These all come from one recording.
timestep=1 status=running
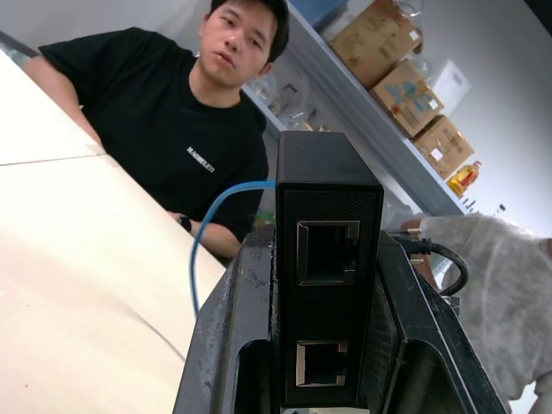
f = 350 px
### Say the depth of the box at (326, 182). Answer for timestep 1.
Roughly 0.067 m from the viewpoint.

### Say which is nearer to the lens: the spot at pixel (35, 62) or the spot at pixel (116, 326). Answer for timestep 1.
The spot at pixel (116, 326) sits closer.

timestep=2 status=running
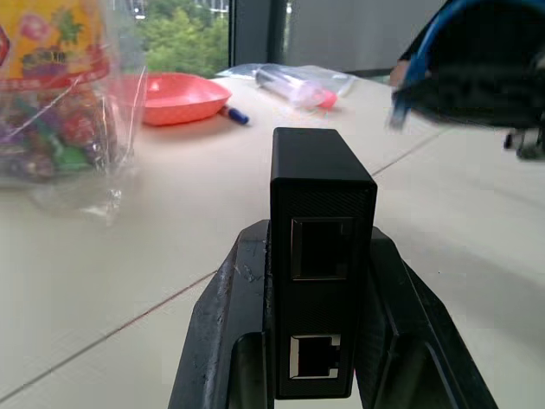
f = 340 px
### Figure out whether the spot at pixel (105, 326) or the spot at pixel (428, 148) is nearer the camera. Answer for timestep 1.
Pretty sure it's the spot at pixel (105, 326).

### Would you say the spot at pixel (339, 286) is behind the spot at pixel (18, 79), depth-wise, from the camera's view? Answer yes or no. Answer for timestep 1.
no

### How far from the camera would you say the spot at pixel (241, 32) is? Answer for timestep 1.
Approximately 0.763 m.

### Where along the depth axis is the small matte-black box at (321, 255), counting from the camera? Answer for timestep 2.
Roughly 0.070 m.

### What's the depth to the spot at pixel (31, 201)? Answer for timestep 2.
About 0.292 m.

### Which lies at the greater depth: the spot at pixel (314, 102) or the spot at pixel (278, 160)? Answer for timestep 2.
It would be the spot at pixel (314, 102).

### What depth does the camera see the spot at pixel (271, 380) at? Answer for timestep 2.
I'd say 0.064 m.

